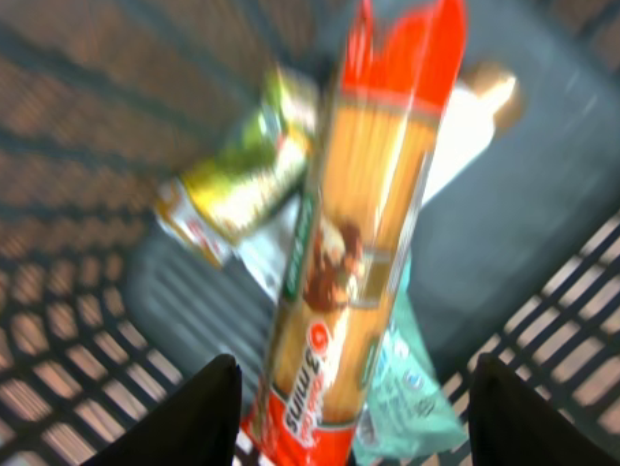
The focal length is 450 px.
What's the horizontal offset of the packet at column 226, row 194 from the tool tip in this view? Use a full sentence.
The horizontal offset in the image from the tool tip to the packet at column 226, row 194 is 7.4 cm left.
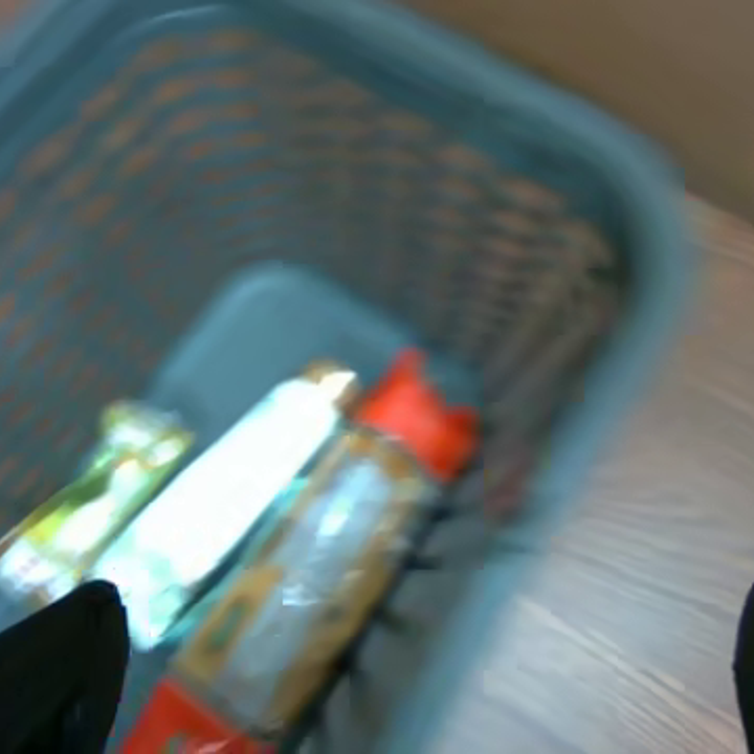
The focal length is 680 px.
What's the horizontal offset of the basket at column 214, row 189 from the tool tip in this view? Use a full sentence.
The horizontal offset in the image from the tool tip to the basket at column 214, row 189 is 13.0 cm left.
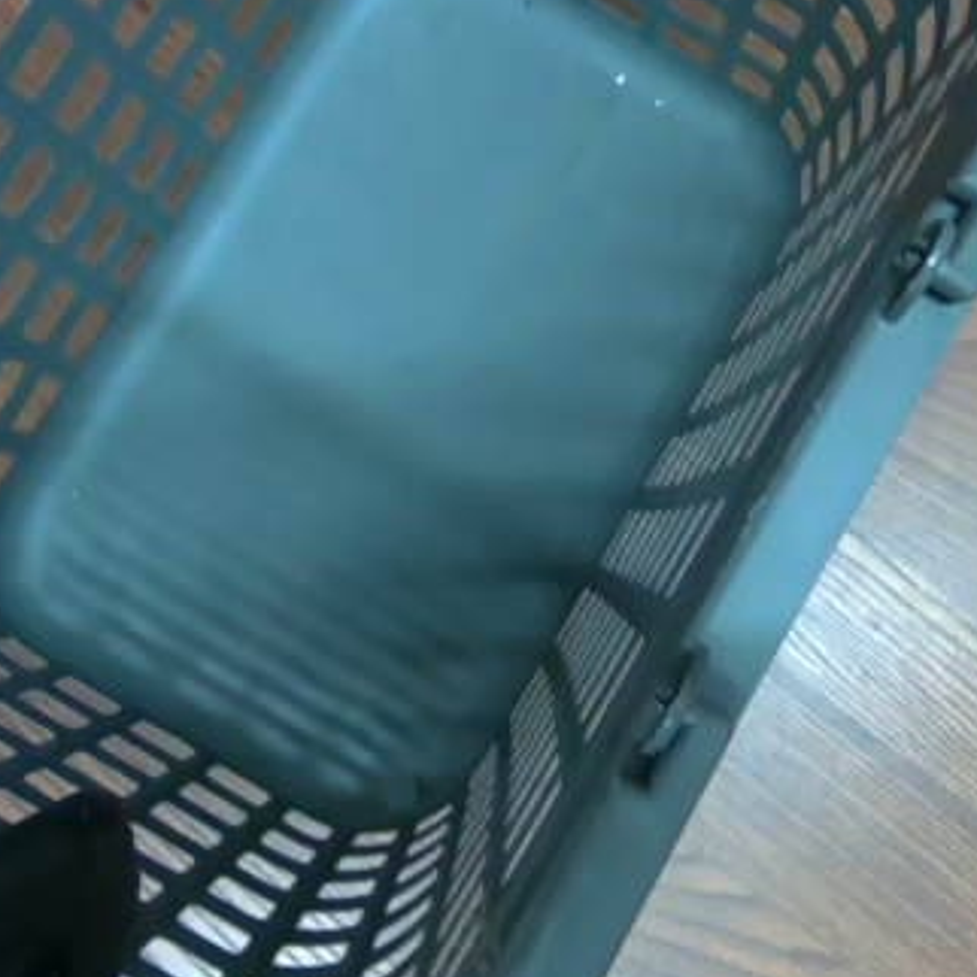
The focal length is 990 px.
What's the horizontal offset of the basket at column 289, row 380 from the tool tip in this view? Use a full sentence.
The horizontal offset in the image from the tool tip to the basket at column 289, row 380 is 15.4 cm left.
